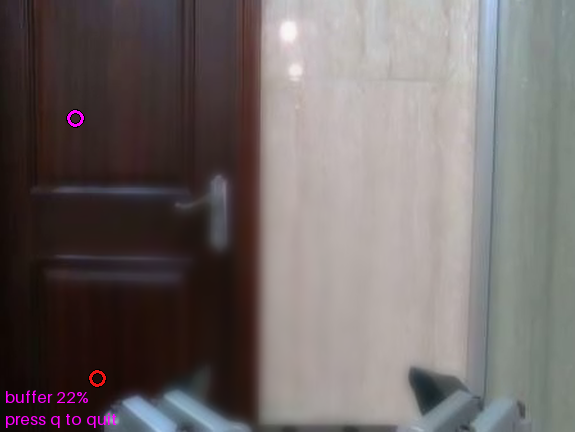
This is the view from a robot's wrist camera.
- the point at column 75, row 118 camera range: 109.1 cm
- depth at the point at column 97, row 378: 110.1 cm
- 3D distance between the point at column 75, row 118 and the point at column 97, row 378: 51.9 cm
